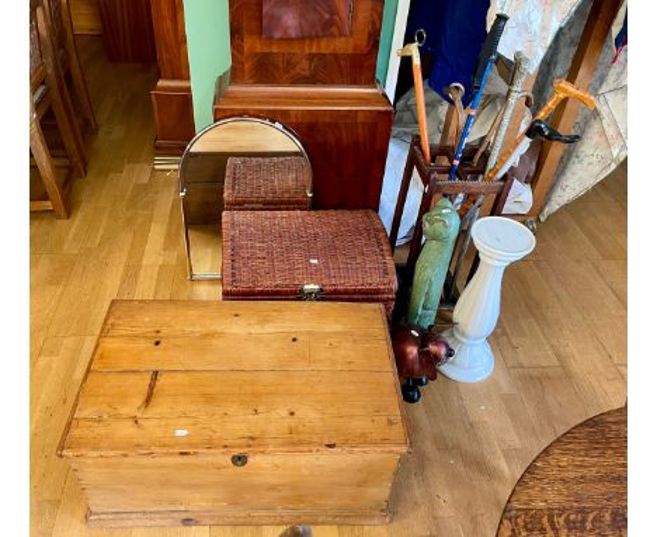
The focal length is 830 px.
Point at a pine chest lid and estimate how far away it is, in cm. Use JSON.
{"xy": [239, 380], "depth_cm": 212.9}
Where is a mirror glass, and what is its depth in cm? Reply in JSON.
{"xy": [212, 180], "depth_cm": 272.8}
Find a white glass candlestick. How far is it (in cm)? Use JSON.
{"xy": [483, 297], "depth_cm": 249.7}
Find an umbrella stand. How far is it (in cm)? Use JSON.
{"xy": [441, 190], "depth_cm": 242.2}
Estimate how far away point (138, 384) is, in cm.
210.4
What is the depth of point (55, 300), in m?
2.805
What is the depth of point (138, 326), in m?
2.234
